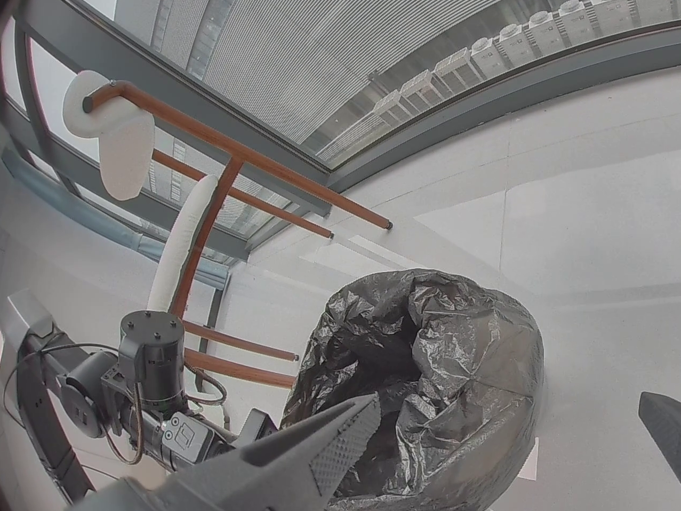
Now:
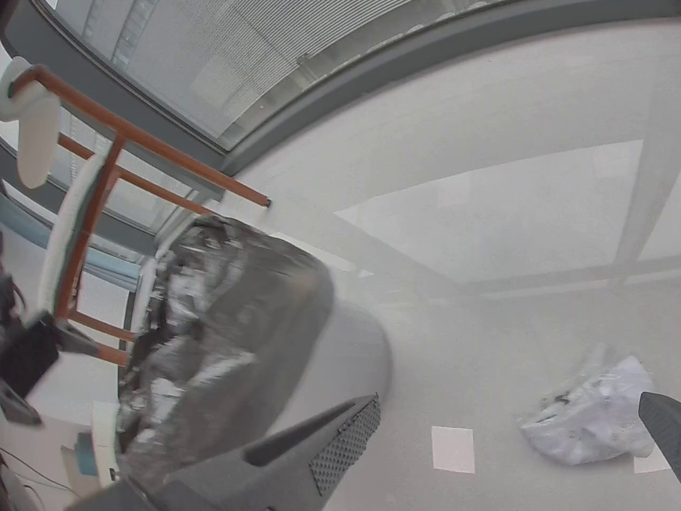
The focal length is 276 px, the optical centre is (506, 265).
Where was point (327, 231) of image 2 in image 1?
[463, 257]
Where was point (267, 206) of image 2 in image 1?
[388, 228]
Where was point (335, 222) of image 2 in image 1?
[471, 249]
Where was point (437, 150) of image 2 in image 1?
[574, 187]
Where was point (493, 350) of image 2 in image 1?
[642, 374]
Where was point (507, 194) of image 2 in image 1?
[649, 235]
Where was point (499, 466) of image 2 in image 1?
[642, 473]
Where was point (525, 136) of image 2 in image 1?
[659, 179]
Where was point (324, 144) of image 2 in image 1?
[444, 171]
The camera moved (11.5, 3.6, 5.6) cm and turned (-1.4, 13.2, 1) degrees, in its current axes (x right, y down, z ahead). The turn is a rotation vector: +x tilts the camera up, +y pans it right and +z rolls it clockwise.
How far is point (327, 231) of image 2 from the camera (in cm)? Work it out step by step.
Same point in image 1: (463, 257)
Lens distortion: too large to triangulate
Depth ~ 43.2 cm
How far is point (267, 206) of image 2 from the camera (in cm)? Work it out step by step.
Same point in image 1: (388, 228)
Lens distortion: too large to triangulate
Depth ~ 53.0 cm
